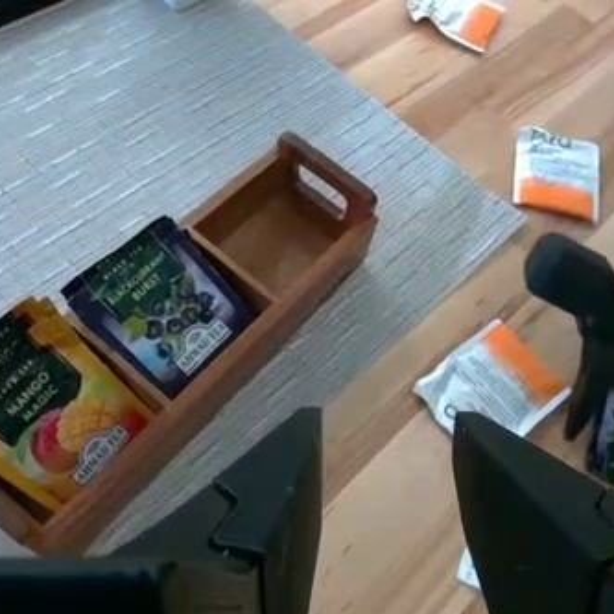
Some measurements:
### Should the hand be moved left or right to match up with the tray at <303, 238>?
Looks like left.

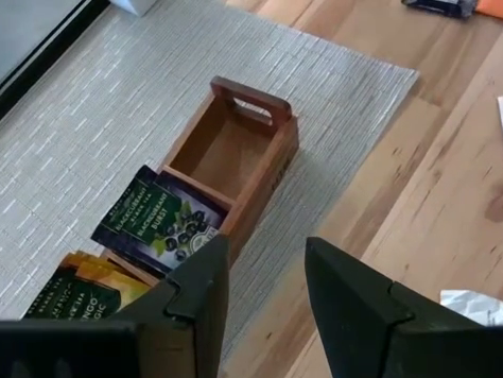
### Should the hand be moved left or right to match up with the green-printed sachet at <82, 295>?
Looks like left.

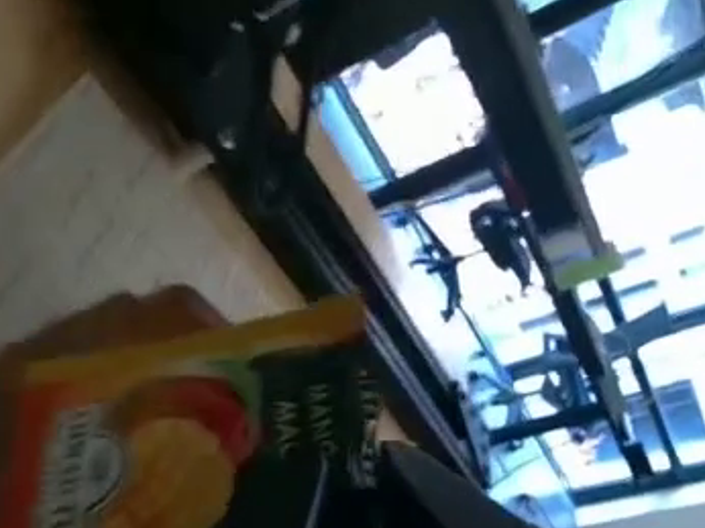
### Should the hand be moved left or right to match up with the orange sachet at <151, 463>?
Looks like left.

